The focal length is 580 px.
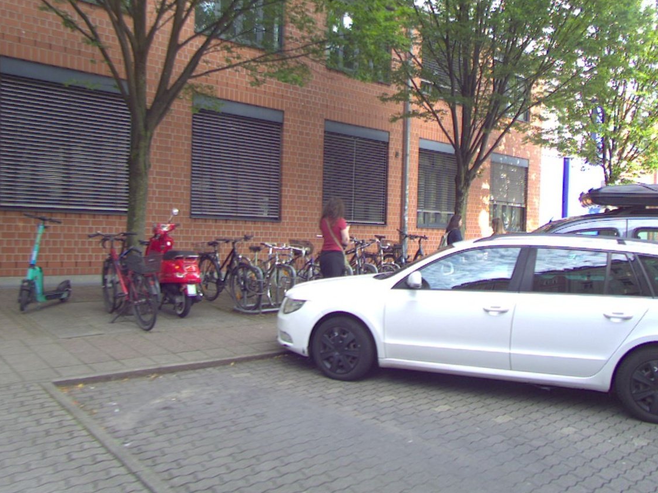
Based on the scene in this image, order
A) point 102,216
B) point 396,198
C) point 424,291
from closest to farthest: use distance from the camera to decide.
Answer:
point 424,291, point 102,216, point 396,198

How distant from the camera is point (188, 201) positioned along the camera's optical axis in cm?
1215

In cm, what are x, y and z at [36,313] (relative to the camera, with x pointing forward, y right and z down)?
(754, -380, 84)

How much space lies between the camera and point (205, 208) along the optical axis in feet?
40.9

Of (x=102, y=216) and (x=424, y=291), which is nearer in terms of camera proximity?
(x=424, y=291)

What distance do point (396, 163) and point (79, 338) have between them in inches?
448

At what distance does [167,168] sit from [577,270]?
8.81 metres

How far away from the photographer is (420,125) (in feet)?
55.3

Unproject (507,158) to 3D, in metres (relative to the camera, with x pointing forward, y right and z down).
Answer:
(19.92, 6.08, -2.89)

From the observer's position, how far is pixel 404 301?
5.50 metres

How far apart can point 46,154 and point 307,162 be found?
5.94 metres

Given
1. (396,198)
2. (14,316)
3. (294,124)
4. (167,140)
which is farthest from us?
(396,198)

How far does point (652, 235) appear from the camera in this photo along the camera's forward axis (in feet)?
19.2

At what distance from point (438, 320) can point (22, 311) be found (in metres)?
5.47

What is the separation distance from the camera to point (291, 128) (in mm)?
13815

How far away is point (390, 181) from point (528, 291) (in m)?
11.1

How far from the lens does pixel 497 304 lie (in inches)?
205

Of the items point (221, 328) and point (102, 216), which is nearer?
point (221, 328)

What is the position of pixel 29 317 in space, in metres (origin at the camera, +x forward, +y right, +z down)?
(7.32, -3.78, 0.86)

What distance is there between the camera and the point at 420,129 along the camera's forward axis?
1687cm

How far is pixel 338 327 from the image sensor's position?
574 cm

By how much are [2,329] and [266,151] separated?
9378 mm

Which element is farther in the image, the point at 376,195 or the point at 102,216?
the point at 376,195
